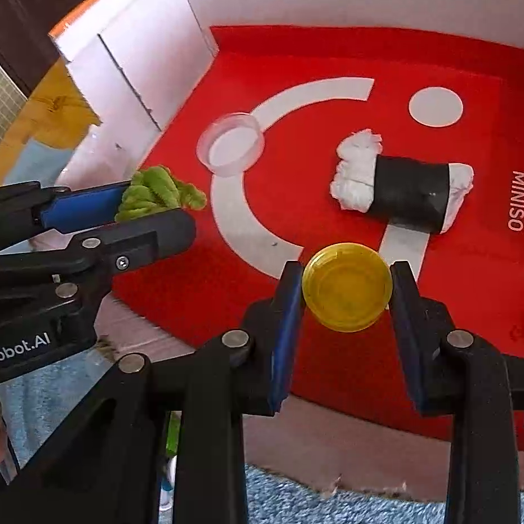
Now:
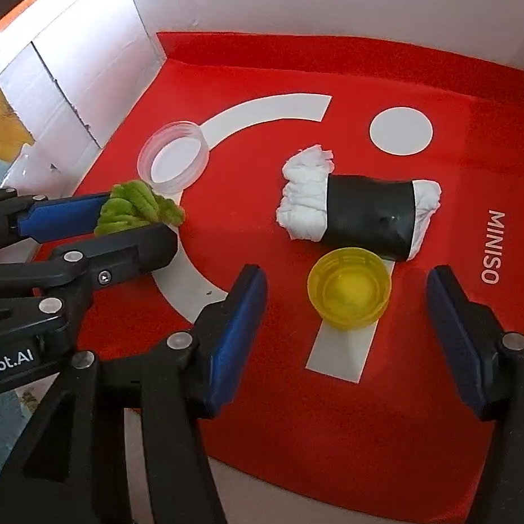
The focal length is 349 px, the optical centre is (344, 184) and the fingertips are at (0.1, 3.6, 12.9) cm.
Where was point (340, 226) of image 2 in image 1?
[387, 199]
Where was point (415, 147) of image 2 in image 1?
[449, 120]
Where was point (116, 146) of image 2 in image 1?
[176, 129]
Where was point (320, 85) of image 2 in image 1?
[364, 70]
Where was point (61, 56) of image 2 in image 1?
[125, 47]
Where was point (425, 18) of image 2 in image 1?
[452, 10]
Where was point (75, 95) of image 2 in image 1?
[138, 82]
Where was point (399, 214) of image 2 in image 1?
[436, 192]
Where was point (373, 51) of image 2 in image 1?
[409, 40]
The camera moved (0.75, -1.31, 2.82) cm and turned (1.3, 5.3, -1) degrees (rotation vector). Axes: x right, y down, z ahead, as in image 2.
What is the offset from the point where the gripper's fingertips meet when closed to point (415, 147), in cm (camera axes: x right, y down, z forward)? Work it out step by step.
Match in image 1: (449, 120)
Lens distortion: too large to triangulate
Estimated depth ≈ 17.0 cm
Right of the camera = (x − centre x) × depth ÷ focal length = (415 − 344) × 17.0 ÷ 349 = 3.5 cm
Down from the camera = (y − centre y) × depth ÷ focal length = (147 − 184) × 17.0 ÷ 349 = -1.8 cm
From the fingertips = (right, down, depth) − fingertips = (3.5, -1.8, 17.0) − (0.1, 3.6, 12.9) = (3.4, -5.4, 4.1) cm
Would the fingertips close on that exact spot? no
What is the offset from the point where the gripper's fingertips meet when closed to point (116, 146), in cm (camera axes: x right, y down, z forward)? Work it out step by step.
Match in image 1: (176, 129)
Lens distortion: too large to triangulate
Estimated depth ≈ 18.7 cm
Right of the camera ≈ -14.5 cm
Down from the camera ≈ -2.4 cm
From the fingertips = (right, down, depth) − fingertips = (-14.5, -2.4, 18.7) − (0.1, 3.6, 12.9) = (-14.6, -6.0, 5.8) cm
Would the fingertips close on that exact spot? no
